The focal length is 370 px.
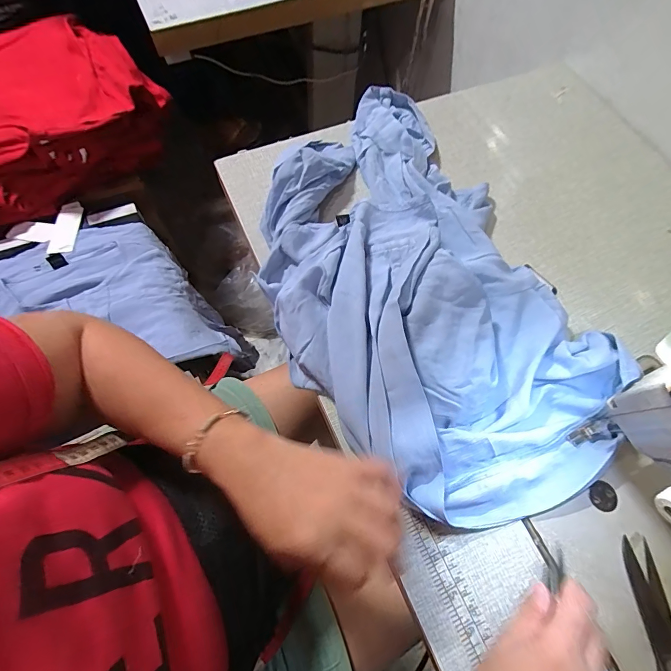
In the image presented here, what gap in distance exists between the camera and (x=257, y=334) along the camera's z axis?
115.4 centimetres

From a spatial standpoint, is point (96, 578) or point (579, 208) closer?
point (96, 578)

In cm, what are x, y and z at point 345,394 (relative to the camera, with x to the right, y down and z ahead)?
(0.8, 5.2, 32.6)

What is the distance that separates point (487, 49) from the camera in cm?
66.0

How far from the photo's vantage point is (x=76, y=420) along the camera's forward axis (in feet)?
0.976

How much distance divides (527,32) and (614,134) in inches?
9.16

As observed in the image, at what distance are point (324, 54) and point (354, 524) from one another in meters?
0.933

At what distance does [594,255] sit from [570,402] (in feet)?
0.613

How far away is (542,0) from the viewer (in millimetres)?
545

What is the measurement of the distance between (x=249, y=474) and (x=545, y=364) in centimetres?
27.5

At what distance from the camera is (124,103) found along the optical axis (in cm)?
69.6

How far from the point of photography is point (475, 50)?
0.687 meters

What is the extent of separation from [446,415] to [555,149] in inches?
15.86

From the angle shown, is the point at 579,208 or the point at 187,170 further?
the point at 187,170

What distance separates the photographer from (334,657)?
38.6 centimetres

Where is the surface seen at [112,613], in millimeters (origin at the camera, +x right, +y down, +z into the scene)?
(-133, 167, 222)

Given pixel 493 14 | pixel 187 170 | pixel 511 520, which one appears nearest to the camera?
pixel 511 520

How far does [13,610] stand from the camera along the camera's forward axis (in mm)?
182

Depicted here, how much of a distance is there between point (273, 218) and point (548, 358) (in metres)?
0.305

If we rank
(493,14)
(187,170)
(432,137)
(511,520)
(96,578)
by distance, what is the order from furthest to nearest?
(187,170) → (493,14) → (432,137) → (511,520) → (96,578)

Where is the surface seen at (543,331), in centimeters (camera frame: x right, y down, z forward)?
(19.7, -0.3, 35.0)

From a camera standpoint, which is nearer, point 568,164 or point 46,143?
point 568,164

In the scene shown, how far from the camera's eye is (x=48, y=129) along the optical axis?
0.633 m
